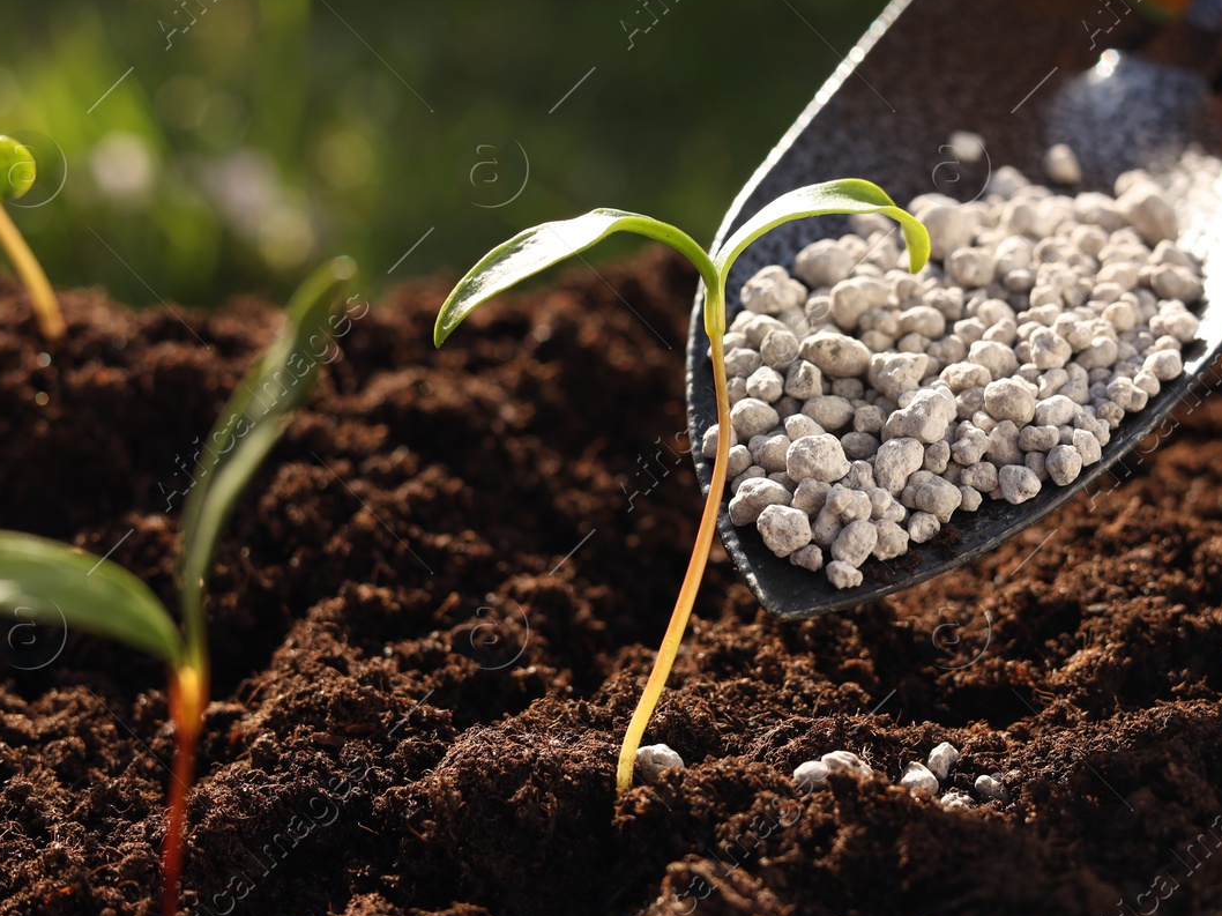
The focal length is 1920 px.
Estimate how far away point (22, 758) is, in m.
0.224
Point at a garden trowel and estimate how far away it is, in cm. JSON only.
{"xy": [1098, 106], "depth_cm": 27.6}
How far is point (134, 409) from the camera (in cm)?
26.6
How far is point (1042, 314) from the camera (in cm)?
23.7
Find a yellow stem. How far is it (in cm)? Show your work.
Position in the image: (695, 563)
Opposite edges: (628, 788), (721, 307)
Size in the image = sqrt((721 - 628)^2 + (788 - 307)^2) = 490 px
Physical size: about 5.3 cm
Depth = focal length * physical size / size in the image = 1920 * 5.3 / 490 = 20.8 cm
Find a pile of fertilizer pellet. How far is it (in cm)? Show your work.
Position in the image: (947, 363)
Opposite edges: (729, 485), (1176, 233)
Size in the image = sqrt((1176 - 729)^2 + (485 - 233)^2) = 513 px
Physical size: about 6.2 cm
Depth = focal length * physical size / size in the image = 1920 * 6.2 / 513 = 23.2 cm
